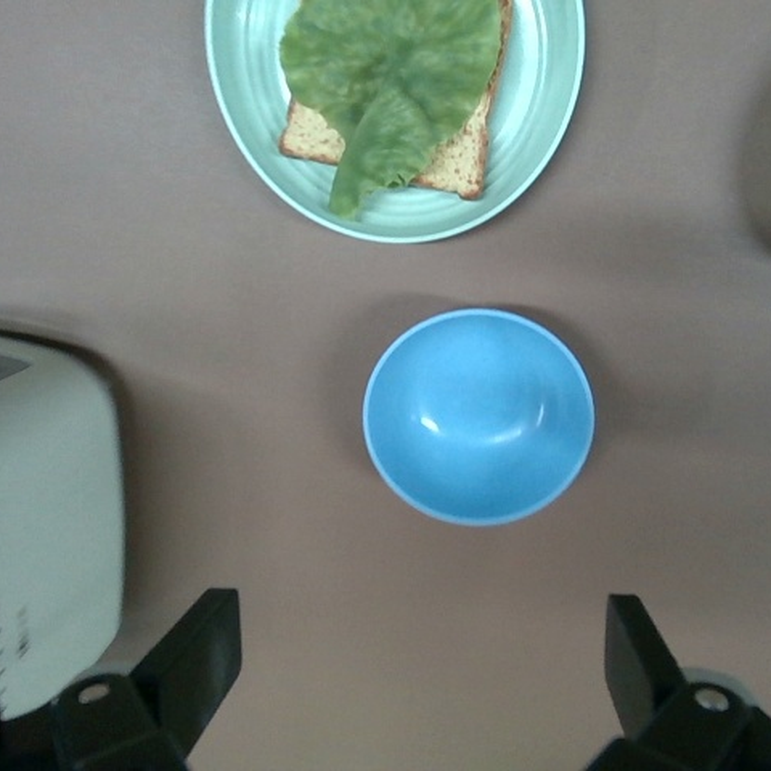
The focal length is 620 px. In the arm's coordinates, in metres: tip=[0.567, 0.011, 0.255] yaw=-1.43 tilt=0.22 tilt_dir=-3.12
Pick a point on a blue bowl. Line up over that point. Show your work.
Blue bowl: pixel (477, 397)
Going straight down, the gripper lands at: (455, 373)
Offset right in the image ≈ 0.014 m
Offset up in the image ≈ -0.017 m
Image right, in the arm's axes = (cos(yaw), sin(yaw)) = (cos(-1.43), sin(-1.43)) = (0.140, -0.990)
Image up, in the arm's axes = (-sin(yaw), cos(yaw)) = (0.990, 0.140)
Move = offset right × image right + offset up × image up = 0.014 × (0.140, -0.990) + (-0.017) × (0.990, 0.140) = (-0.015, -0.016) m
Target = tip + move = (0.567, 0.011) + (-0.015, -0.016) = (0.552, -0.005) m
Distance to move = √((-0.015)² + (-0.016)²) = 0.022 m
Lined up before the move (within 0.02 m)? 0.022 ≥ 0.02, so no
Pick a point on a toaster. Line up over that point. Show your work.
Toaster: pixel (34, 518)
Going straight down, the gripper lands at: (455, 373)
Offset right in the image ≈ -0.226 m
Offset up in the image ≈ -0.051 m
Image right, in the arm's axes = (cos(yaw), sin(yaw)) = (cos(-1.43), sin(-1.43)) = (0.140, -0.990)
Image up, in the arm's axes = (-sin(yaw), cos(yaw)) = (0.990, 0.140)
Move = offset right × image right + offset up × image up = -0.226 × (0.140, -0.990) + (-0.051) × (0.990, 0.140) = (-0.082, 0.217) m
Target = tip + move = (0.567, 0.011) + (-0.082, 0.217) = (0.485, 0.228) m
Distance to move = √((-0.082)² + 0.217²) = 0.232 m
Lined up before the move (within 0.02 m)? 0.232 ≥ 0.02, so no
